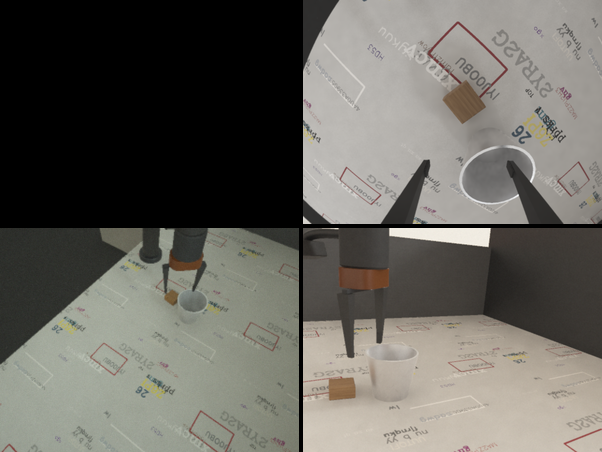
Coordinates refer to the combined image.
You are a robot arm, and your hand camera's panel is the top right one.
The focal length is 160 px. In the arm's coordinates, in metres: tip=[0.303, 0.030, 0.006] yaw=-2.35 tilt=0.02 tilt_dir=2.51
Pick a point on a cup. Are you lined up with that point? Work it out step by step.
Cup: pixel (491, 167)
Spot straight below the gripper: (466, 129)
Error right in the picture ≈ 0.041 m
Error up in the picture ≈ -0.058 m
Picture right, in the arm's axes = (cos(yaw), sin(yaw)) = (cos(-2.35), sin(-2.35)) = (-0.703, -0.711)
Picture up, in the arm's axes = (-sin(yaw), cos(yaw)) = (0.711, -0.703)
Move = error right × picture right + error up × picture up = 0.041 × (-0.703, -0.711) + (-0.058) × (0.711, -0.703) = (-0.070, 0.012) m
New position = tip + move = (0.303, 0.030) + (-0.070, 0.012) = (0.233, 0.042) m
Length of the move = √((-0.070)² + 0.012²) = 0.071 m
Lined up (within 0.02 m)? 0.071 ≥ 0.02, so no
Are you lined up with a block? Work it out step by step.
Block: pixel (464, 102)
Spot straight below the gripper: (466, 129)
Error right in the picture ≈ -0.005 m
Error up in the picture ≈ 0.045 m
Picture right, in the arm's axes = (cos(yaw), sin(yaw)) = (cos(-2.35), sin(-2.35)) = (-0.703, -0.711)
Picture up, in the arm's axes = (-sin(yaw), cos(yaw)) = (0.711, -0.703)
Move = error right × picture right + error up × picture up = -0.005 × (-0.703, -0.711) + 0.045 × (0.711, -0.703) = (0.036, -0.028) m
New position = tip + move = (0.303, 0.030) + (0.036, -0.028) = (0.339, 0.002) m
Length of the move = √(0.036² + (-0.028)²) = 0.046 m
Lined up (within 0.02 m)? 0.046 ≥ 0.02, so no
